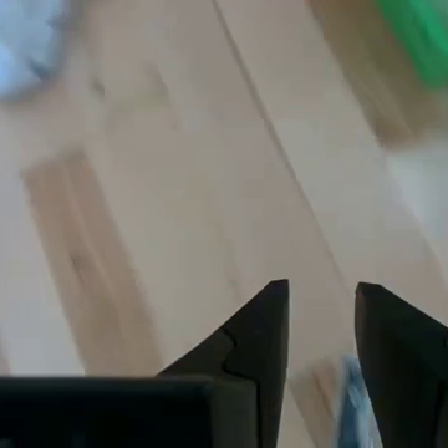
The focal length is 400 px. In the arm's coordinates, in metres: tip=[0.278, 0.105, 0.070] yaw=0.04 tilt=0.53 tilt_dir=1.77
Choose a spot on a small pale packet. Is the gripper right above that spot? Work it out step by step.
Small pale packet: at (352, 398)
Going straight down, the gripper lands at: (324, 293)
Offset right in the picture ≈ 0.012 m
Offset up in the picture ≈ -0.048 m
Picture right, in the arm's axes = (cos(yaw), sin(yaw)) = (cos(0.04), sin(0.04)) = (0.999, 0.040)
Picture up, in the arm's axes = (-sin(yaw), cos(yaw)) = (-0.040, 0.999)
Move = offset right × picture right + offset up × picture up = 0.012 × (0.999, 0.040) + (-0.048) × (-0.040, 0.999) = (0.014, -0.047) m
Goal = tip + move = (0.278, 0.105) + (0.014, -0.047) = (0.292, 0.058) m
Distance to move = √(0.014² + (-0.047)²) = 0.049 m
Lined up (within 0.02 m)? 0.049 ≥ 0.02, so no
